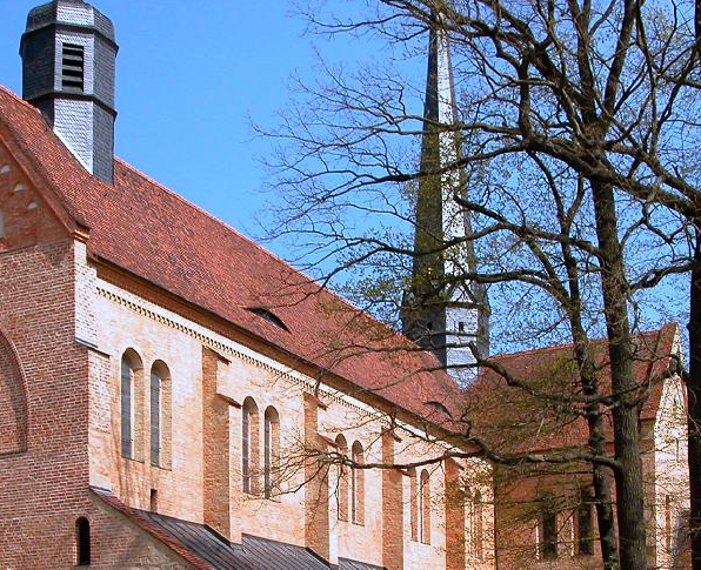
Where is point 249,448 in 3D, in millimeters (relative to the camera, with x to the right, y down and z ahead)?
(-2557, 4157, 35755)

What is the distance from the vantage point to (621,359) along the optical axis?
885 inches

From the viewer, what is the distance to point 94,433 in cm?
2870

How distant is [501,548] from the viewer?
31.5m

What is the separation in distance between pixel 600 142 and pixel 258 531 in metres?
17.8

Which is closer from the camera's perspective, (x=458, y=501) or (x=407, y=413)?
(x=458, y=501)

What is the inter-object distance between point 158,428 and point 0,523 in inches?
169

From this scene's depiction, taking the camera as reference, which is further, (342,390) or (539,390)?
(342,390)

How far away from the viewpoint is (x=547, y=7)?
2083cm

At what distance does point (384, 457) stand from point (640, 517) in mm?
20855

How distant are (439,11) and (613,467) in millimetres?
7941

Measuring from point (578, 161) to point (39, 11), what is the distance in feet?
60.4

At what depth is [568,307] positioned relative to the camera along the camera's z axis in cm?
2129

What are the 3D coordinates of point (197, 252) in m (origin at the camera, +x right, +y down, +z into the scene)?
(-4.02, -0.86, 36.97)

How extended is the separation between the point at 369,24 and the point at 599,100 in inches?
138

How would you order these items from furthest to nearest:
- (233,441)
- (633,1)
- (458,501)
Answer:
(233,441)
(458,501)
(633,1)

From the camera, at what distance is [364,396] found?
3896 cm

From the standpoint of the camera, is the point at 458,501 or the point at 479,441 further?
the point at 458,501

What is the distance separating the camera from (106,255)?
30183 millimetres

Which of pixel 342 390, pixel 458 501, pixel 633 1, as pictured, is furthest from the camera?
pixel 342 390

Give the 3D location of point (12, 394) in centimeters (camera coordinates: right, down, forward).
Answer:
(-720, 232, 2982)

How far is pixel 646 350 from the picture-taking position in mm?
23648

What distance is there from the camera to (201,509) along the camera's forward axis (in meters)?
32.6
